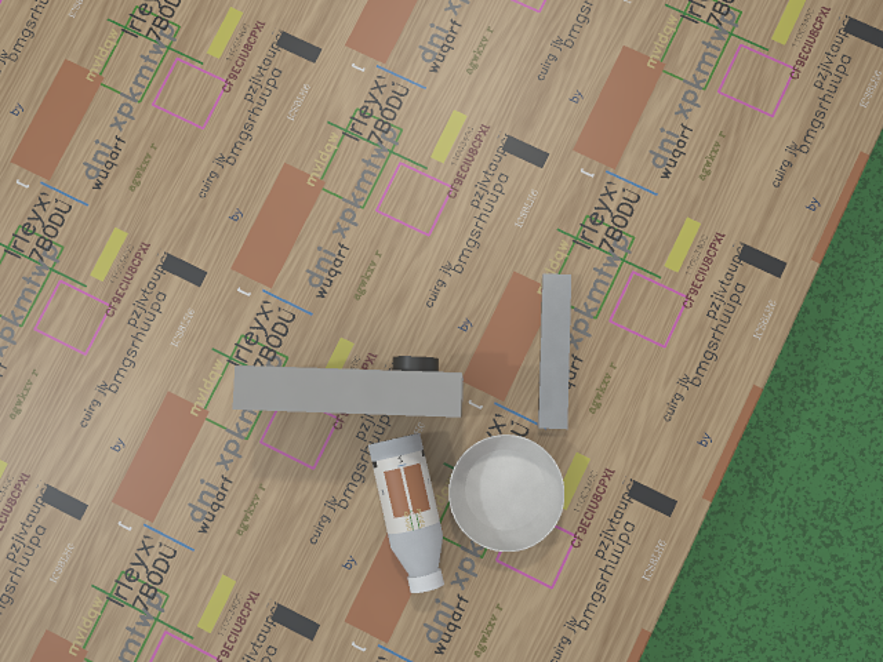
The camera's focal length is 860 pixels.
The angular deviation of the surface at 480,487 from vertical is 90°.
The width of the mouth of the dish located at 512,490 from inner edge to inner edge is 9.9 cm.
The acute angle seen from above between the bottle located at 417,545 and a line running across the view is 77°.
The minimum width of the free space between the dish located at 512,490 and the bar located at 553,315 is 1.6 cm.
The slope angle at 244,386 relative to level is 0°.
